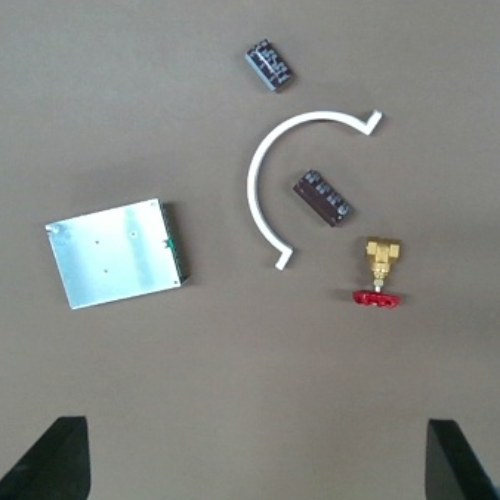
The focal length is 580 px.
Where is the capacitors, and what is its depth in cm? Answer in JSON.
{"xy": [269, 65], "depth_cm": 58.7}
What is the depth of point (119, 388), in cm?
68.6
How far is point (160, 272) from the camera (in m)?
0.622
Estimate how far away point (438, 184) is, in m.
0.623
